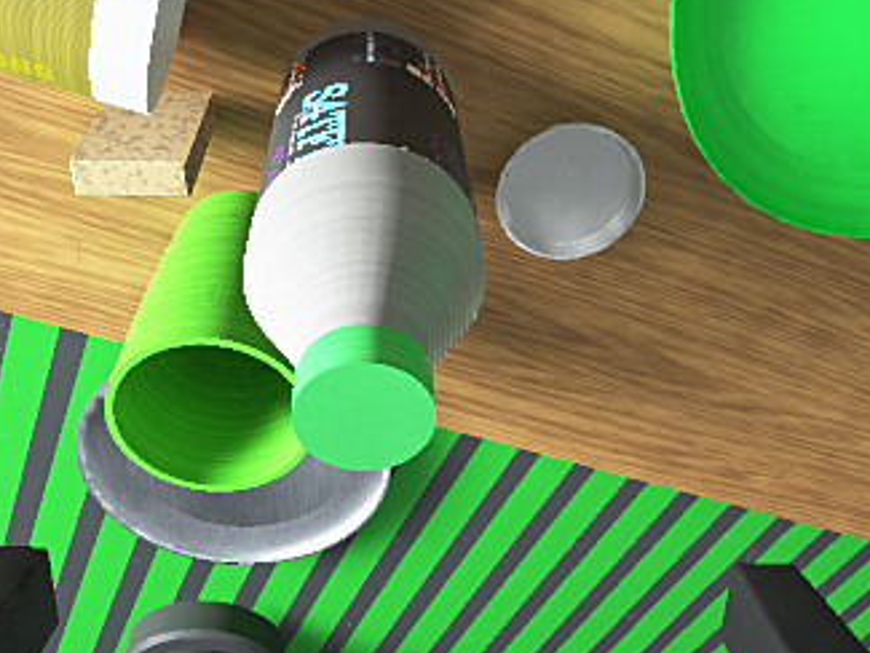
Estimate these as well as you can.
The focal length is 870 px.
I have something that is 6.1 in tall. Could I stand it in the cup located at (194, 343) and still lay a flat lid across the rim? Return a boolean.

false

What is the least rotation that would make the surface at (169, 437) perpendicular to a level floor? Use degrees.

1 deg

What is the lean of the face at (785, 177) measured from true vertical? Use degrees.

58 deg

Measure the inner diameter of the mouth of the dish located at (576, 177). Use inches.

2.1 in

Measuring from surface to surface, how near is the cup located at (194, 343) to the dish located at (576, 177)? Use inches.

2.8 in

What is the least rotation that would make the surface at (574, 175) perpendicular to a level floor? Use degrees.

90 deg

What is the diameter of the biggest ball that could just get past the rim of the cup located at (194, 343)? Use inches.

2.3 in

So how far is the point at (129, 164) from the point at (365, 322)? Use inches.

4.7 in

